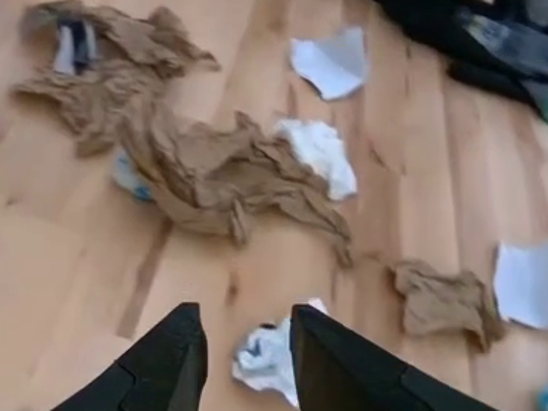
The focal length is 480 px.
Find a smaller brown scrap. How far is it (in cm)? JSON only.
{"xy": [448, 299], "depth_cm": 33.7}
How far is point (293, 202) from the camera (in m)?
0.35
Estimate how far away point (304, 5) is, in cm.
54.2
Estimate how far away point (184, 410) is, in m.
0.08
